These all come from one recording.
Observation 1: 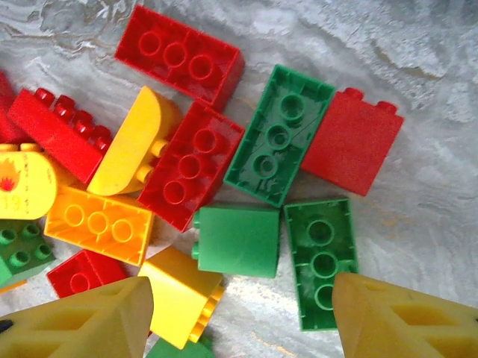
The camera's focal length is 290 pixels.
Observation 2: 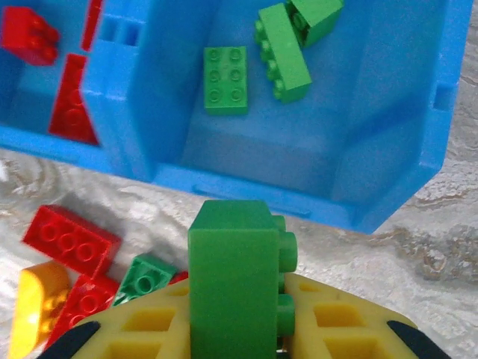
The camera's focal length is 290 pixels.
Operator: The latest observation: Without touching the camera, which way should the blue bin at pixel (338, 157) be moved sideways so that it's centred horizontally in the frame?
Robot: left
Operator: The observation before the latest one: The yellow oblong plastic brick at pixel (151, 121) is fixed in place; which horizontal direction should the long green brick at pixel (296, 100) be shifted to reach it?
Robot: left
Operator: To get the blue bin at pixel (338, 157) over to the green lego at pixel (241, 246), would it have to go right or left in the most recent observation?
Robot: left
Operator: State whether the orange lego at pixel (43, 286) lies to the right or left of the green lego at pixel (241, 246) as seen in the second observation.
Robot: left
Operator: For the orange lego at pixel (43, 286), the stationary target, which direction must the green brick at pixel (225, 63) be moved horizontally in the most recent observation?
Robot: left
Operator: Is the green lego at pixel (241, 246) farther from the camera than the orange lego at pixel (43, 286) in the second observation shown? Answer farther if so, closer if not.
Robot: closer
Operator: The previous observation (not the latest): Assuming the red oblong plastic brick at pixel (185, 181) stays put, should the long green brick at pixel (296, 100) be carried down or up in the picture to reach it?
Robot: down
